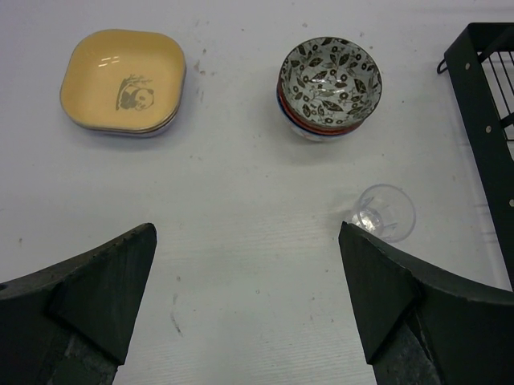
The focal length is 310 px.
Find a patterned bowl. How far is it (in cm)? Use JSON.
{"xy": [329, 78], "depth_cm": 40.2}
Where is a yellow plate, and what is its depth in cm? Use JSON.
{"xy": [124, 79], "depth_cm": 42.0}
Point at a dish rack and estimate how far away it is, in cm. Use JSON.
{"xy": [479, 59], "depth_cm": 39.8}
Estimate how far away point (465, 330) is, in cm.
6.4
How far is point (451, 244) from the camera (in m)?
0.394
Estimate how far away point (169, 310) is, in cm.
35.1
